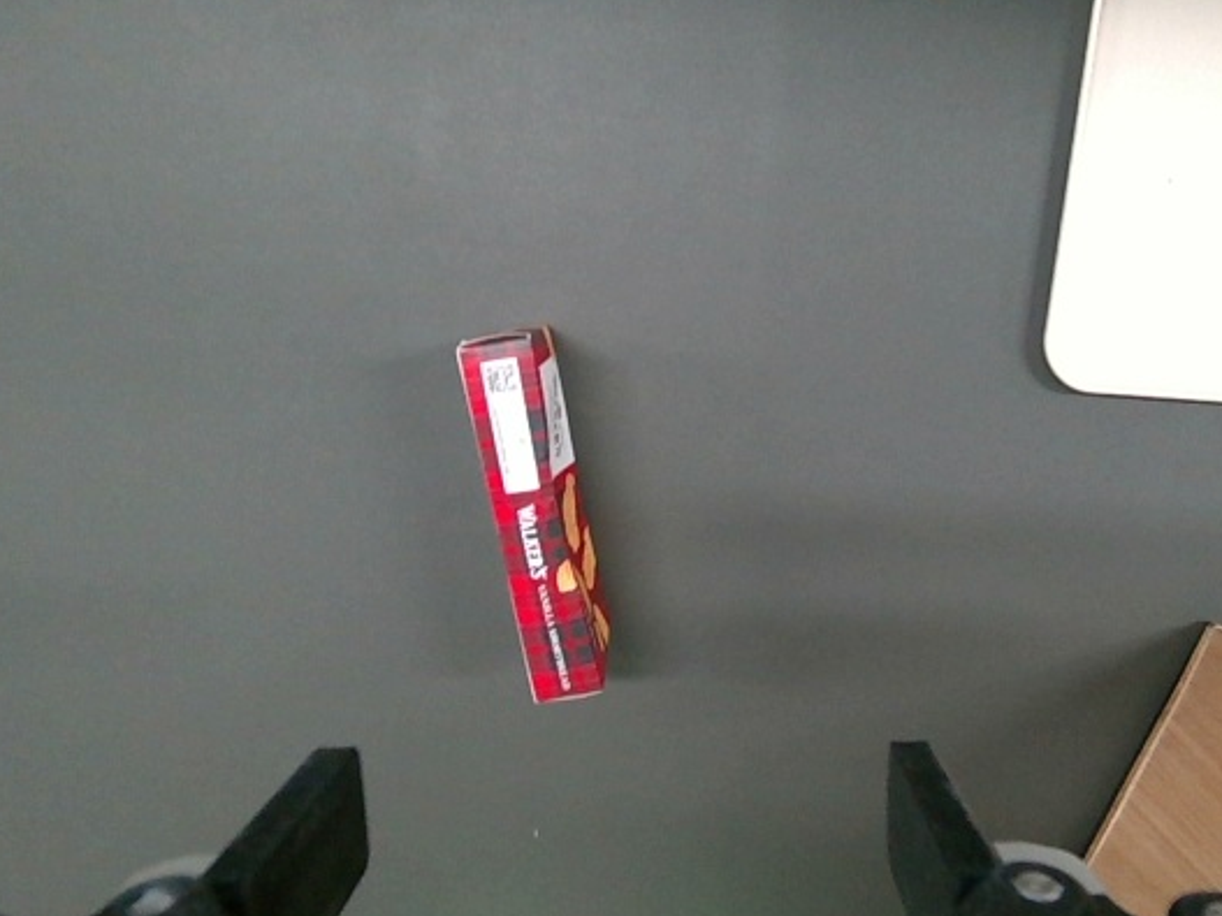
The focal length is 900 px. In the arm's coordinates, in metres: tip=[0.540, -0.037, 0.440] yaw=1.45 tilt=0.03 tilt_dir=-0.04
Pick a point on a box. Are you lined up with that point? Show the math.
Box: at (511, 379)
Going straight down, the gripper lands at: (661, 411)
Gap right in the picture ≈ -0.079 m
Gap up in the picture ≈ 0.034 m
Picture right, in the arm's axes = (cos(yaw), sin(yaw)) = (cos(1.45), sin(1.45)) = (0.121, 0.993)
Picture up, in the arm's axes = (-sin(yaw), cos(yaw)) = (-0.993, 0.121)
Move = gap right · picture right + gap up · picture up = -0.079 · (0.121, 0.993) + 0.034 · (-0.993, 0.121) = (-0.043, -0.074) m
Goal = tip + move = (0.540, -0.037) + (-0.043, -0.074) = (0.497, -0.111) m
Distance to move = √((-0.043)² + (-0.074)²) = 0.086 m
Lined up (within 0.02 m)? 0.086 ≥ 0.02, so no
